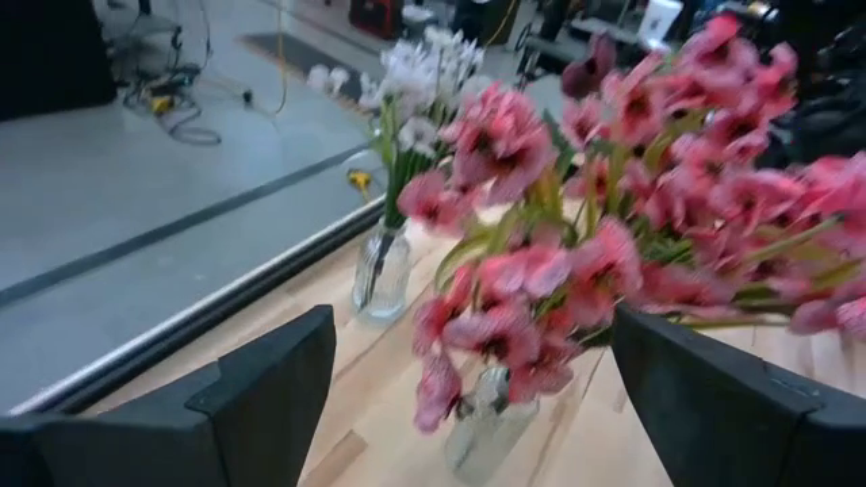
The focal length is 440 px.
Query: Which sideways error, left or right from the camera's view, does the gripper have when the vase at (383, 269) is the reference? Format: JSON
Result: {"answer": "right"}
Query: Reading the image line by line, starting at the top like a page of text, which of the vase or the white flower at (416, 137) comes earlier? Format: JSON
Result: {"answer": "the white flower"}
